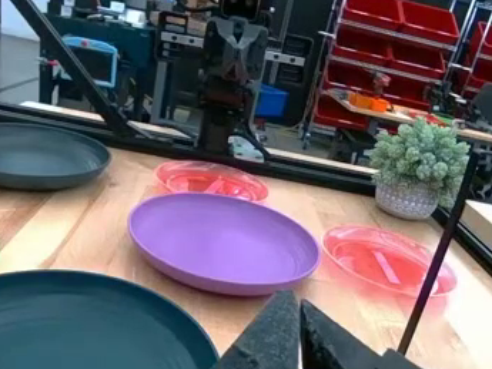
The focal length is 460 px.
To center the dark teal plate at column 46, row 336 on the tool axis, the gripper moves 0.141 m left and 0.115 m down.
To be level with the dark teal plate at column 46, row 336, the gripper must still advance 0.159 m.
